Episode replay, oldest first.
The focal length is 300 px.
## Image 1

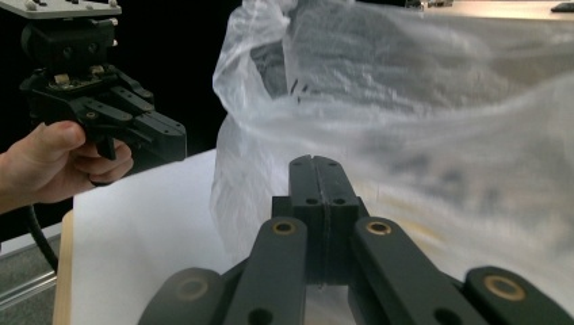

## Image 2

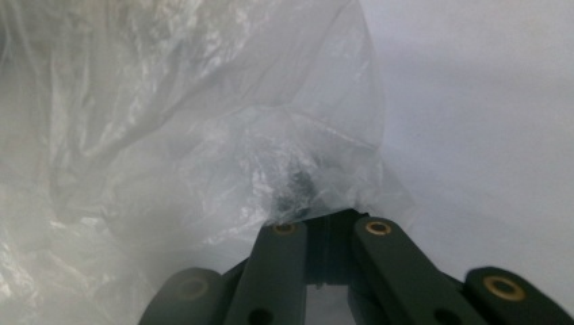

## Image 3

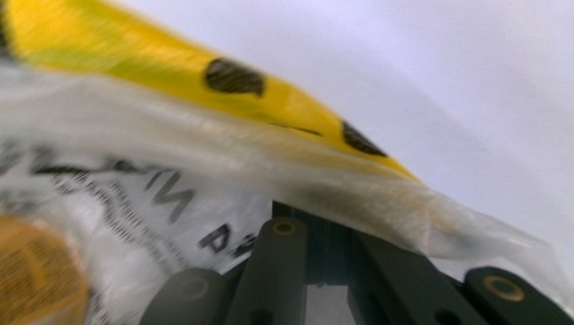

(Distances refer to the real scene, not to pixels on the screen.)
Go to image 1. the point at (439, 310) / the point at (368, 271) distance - 0.6 inches
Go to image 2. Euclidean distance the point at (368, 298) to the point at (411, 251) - 0.6 inches
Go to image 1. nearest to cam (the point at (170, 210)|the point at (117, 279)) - the point at (117, 279)
